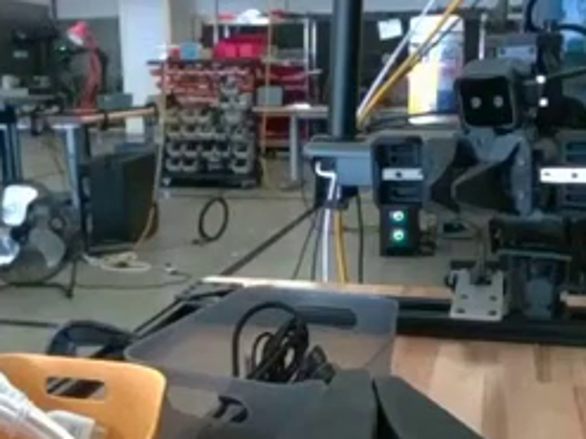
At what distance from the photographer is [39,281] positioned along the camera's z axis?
321.5 centimetres

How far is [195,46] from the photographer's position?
489.5 cm

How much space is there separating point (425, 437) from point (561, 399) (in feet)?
1.84

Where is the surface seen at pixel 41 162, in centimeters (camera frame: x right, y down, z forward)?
(-138.8, -31.0, 428.0)

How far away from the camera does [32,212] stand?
3613 mm

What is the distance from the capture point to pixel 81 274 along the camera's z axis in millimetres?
3321

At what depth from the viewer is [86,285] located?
3.18 metres

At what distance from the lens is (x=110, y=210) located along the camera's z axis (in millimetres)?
3917

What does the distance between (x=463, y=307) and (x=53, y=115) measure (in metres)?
3.60

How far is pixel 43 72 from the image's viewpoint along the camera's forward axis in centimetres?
425.8

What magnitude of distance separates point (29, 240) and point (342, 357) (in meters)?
3.29

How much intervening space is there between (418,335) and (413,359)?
6.8 centimetres

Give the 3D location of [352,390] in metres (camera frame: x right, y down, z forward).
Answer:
(0.008, 0.022, 0.098)

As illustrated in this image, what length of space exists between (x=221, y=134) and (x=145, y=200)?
0.74m

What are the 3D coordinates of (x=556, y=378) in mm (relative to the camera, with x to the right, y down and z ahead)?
(220, 133, 632)

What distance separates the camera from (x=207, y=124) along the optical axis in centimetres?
461.0

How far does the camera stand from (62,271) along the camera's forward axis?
3.42m
